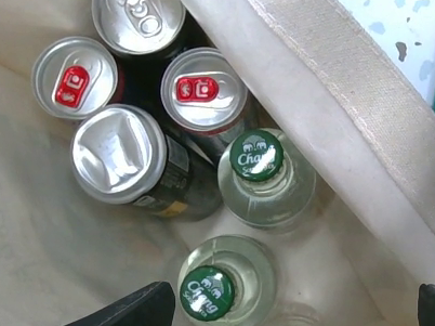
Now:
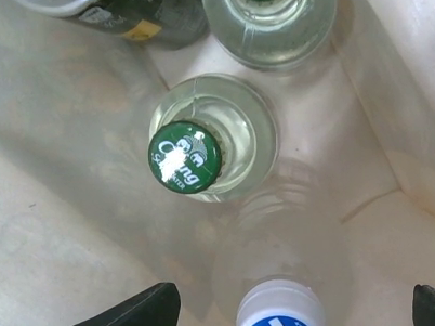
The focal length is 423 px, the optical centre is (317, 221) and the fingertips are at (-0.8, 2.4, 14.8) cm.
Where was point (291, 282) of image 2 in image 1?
out of view
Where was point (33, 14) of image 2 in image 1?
[103, 203]
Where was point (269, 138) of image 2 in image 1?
[272, 279]
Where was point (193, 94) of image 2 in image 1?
[212, 249]
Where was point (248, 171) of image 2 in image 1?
[256, 306]
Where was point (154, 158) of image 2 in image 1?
[184, 294]
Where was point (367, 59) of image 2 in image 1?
[346, 217]
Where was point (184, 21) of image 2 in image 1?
[204, 199]
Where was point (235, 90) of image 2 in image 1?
[244, 244]
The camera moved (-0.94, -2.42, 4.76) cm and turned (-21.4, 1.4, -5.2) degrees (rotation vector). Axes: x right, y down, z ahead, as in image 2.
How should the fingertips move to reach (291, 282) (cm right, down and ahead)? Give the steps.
Match in image 1: out of view, so can't triangulate
Estimated depth ≈ 14.8 cm
Right of the camera = (x - centre x) · depth / focal length = (291 - 317) · 14.8 / 423 = -0.9 cm
Down from the camera = (y - centre y) · depth / focal length = (282 - 221) · 14.8 / 423 = 2.1 cm
Offset = (right, down, depth) - fingertips = (-0.9, 2.1, 14.8) - (-0.8, 2.4, 14.8) = (-0.1, -0.3, 0.0) cm
Would the fingertips close on that exact spot? yes
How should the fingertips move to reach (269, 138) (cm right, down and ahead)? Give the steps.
Match in image 1: (272, 279)
Lens distortion: small
With the camera's turn undone = (272, 279) rotated by (21.4, -1.4, 5.2) degrees = (263, 114)
Disparity in y = 114 - 138 = -24 px
Pixels from centre = 114 - 221 = -107 px
Depth = (focal length · move down - pixels from centre · move ahead) / disparity = (423 · (-2.42) - (-107) · 4.76) / (-24) = (-1023.66 - (-509.32)) / (-24) = -514.34 / (-24) = 21.4 cm
Right of the camera = (x - centre x) · depth / focal length = (269 - 317) · 21.4 / 423 = -2.4 cm
Down from the camera = (y - centre y) · depth / focal length = (138 - 221) · 21.4 / 423 = -4.2 cm
Offset = (right, down, depth) - fingertips = (-2.4, -4.2, 21.4) - (-0.8, 2.4, 14.8) = (-1.6, -6.6, 6.6) cm
Would the fingertips close on that exact spot? no
